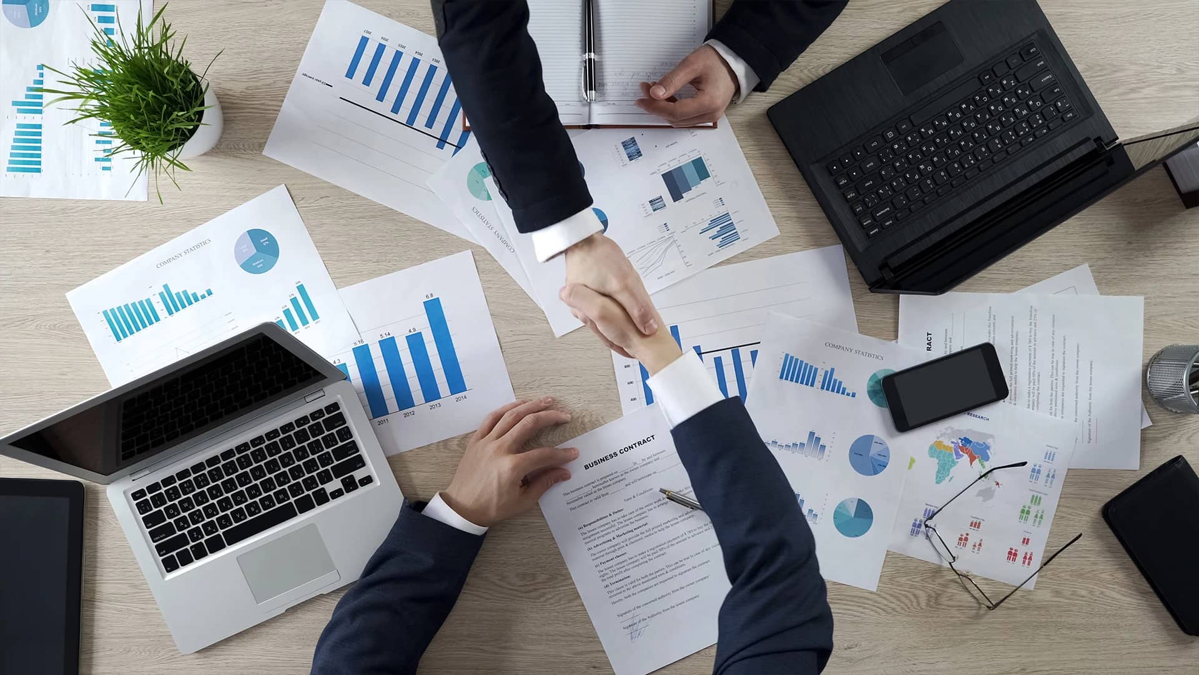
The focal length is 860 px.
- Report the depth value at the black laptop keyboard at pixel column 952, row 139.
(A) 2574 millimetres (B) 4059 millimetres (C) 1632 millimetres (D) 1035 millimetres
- D
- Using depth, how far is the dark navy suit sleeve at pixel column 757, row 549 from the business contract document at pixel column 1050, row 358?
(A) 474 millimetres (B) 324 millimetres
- A
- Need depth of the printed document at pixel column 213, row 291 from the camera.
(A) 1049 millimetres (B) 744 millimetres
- A
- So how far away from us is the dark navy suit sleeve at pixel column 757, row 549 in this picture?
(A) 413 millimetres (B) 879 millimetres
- B
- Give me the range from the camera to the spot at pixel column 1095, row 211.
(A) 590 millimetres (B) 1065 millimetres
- B
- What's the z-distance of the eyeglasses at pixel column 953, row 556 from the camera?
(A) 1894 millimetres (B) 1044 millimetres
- B
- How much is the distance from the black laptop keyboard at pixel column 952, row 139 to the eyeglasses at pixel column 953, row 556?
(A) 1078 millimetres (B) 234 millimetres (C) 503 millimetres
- C
